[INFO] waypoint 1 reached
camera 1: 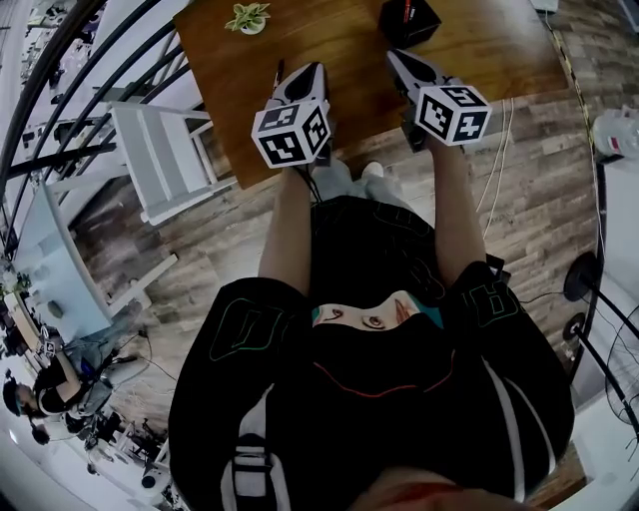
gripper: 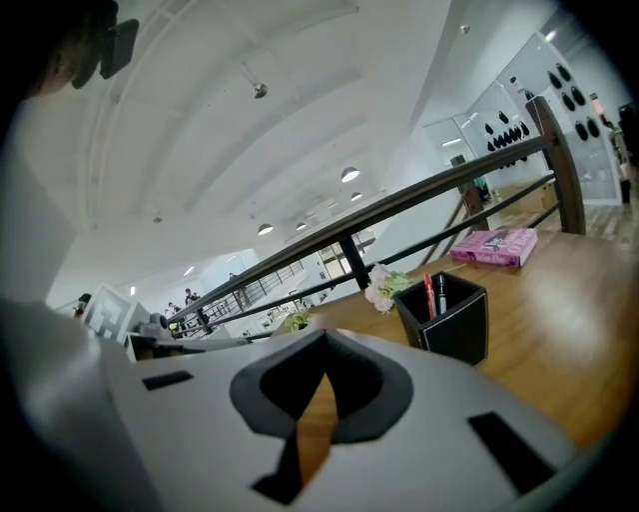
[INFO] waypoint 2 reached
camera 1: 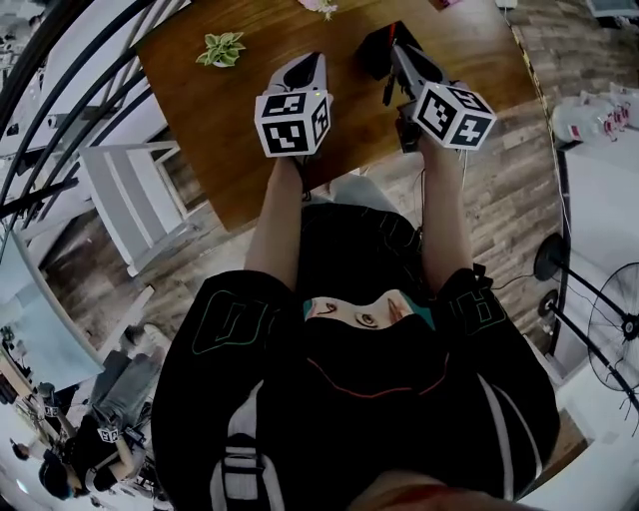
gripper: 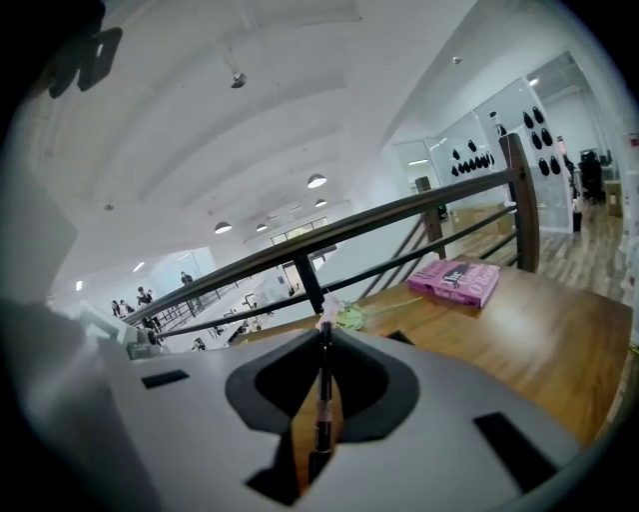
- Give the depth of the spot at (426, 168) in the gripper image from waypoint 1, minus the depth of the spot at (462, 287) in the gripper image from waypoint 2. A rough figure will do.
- 2.2 metres
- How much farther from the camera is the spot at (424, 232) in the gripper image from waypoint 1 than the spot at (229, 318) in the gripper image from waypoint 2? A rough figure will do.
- 1.1 metres
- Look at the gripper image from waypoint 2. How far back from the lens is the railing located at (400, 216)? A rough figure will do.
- 0.5 metres
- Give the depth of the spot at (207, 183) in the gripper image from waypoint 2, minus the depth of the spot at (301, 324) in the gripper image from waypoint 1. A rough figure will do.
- 2.8 metres
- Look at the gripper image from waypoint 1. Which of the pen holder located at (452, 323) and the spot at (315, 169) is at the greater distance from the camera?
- the spot at (315, 169)
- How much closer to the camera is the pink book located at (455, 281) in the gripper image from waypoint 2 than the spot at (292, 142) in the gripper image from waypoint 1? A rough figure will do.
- 2.8 metres
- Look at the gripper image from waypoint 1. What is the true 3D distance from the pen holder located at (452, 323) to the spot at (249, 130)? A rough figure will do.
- 3.7 metres
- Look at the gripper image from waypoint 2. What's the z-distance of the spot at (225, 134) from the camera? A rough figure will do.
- 2.2 metres
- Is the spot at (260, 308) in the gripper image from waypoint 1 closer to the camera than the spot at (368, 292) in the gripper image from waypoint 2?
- yes
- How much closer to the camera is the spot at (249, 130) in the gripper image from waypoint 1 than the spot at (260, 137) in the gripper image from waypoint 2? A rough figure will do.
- 0.4 metres
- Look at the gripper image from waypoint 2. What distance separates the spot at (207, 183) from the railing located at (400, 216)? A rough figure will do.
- 4.7 metres
